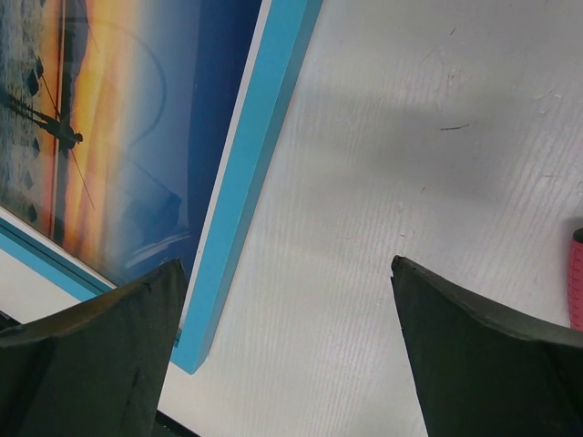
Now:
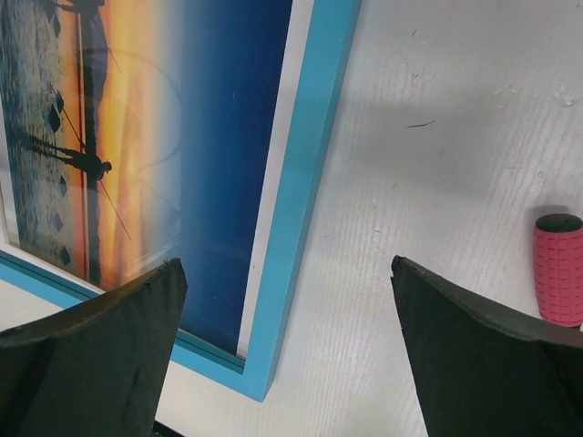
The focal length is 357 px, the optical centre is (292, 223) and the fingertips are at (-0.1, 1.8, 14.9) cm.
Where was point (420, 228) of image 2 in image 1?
[447, 235]
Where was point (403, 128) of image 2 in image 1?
[435, 131]
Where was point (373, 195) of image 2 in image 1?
[399, 198]
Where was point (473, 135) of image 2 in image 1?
[509, 140]
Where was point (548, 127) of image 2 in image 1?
out of view
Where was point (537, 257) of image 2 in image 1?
[573, 271]
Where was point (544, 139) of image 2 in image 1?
out of view
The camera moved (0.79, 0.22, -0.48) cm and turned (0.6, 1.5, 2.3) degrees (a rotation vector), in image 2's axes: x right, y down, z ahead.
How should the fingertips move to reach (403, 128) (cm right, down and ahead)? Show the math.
Same point in image 1: (435, 131)
Lens distortion: small, but the point shifts too little to triangulate reliably
Depth ~ 19.3 cm
Right of the camera = (x - centre x) * depth / focal length = (403 - 292) * 19.3 / 357 = 6.0 cm
Down from the camera = (y - centre y) * depth / focal length = (128 - 223) * 19.3 / 357 = -5.1 cm
From the fingertips = (right, down, depth) - fingertips = (6.0, -5.1, 19.3) - (-0.1, 1.8, 14.9) = (6.1, -6.9, 4.4) cm
Between the fingers? no
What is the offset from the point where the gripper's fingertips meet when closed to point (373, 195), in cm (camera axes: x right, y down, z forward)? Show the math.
Same point in image 1: (399, 198)
Lens distortion: small
Without the rotation = (399, 198) rotated by (-0.6, -1.5, -2.3) degrees = (388, 198)
Shift in x = 388 - 373 = 15 px
Pixels from centre = 388 - 292 = 96 px
Depth = (focal length * move right - pixels from centre * move ahead) / shift = (357 * 0.79 - 96 * (-0.48)) / 15 = (282.03 - (-46.08)) / 15 = 328.11 / 15 = 21.9 cm
Right of the camera = (x - centre x) * depth / focal length = (373 - 292) * 21.9 / 357 = 5.0 cm
Down from the camera = (y - centre y) * depth / focal length = (195 - 223) * 21.9 / 357 = -1.7 cm
From the fingertips = (right, down, depth) - fingertips = (5.0, -1.7, 21.9) - (-0.1, 1.8, 14.9) = (5.1, -3.5, 7.0) cm
Between the fingers? no
